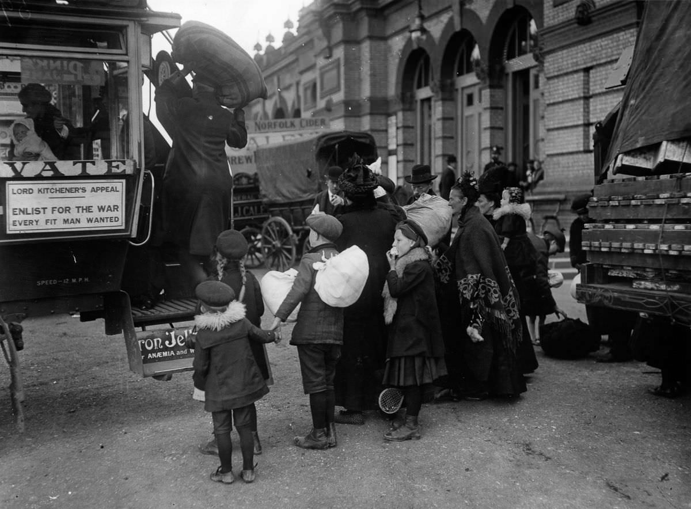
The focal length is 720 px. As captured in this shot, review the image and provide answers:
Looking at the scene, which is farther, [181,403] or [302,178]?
[302,178]

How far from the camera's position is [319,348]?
4.80m

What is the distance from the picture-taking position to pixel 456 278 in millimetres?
5746

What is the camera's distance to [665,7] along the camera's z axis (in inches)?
212

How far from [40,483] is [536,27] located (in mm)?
15020

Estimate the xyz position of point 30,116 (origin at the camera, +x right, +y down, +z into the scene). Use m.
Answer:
(-2.14, -0.94, 4.92)

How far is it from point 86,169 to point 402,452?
2.84 meters

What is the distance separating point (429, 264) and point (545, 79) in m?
12.0

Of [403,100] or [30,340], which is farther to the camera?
[403,100]

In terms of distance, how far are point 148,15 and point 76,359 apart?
4.21m

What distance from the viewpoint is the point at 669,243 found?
15.1 ft

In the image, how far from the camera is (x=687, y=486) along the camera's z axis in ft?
13.7

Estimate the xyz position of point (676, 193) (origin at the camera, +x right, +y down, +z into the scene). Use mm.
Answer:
(2076, -385, 4547)

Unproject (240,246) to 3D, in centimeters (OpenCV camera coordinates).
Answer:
(-67, -5, 466)

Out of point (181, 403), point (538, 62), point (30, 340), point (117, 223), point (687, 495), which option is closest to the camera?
point (687, 495)

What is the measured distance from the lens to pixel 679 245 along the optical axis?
452 centimetres

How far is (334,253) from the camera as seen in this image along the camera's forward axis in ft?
16.1

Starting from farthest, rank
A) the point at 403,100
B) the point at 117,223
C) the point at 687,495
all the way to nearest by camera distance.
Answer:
the point at 403,100 > the point at 117,223 > the point at 687,495

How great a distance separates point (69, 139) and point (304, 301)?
202cm

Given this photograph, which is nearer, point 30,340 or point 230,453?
point 230,453

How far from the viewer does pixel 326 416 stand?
4883 mm

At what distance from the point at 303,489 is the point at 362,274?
1396mm

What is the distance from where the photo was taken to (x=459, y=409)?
5.81 m
